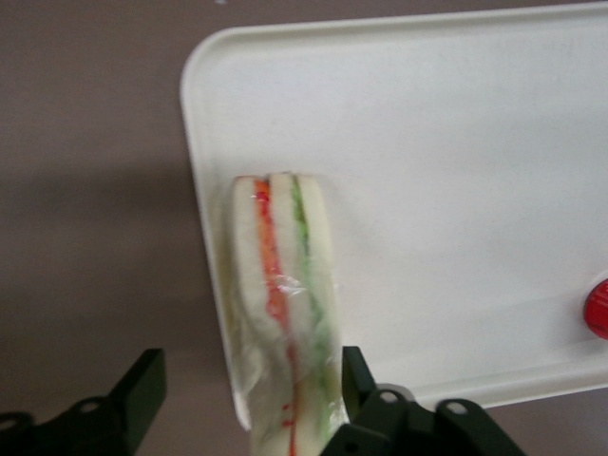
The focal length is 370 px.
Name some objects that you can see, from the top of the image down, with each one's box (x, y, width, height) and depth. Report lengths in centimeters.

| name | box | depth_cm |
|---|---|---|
| white tray | [181, 4, 427, 402] | 23.6 |
| wrapped sandwich | [231, 173, 115, 283] | 15.4 |

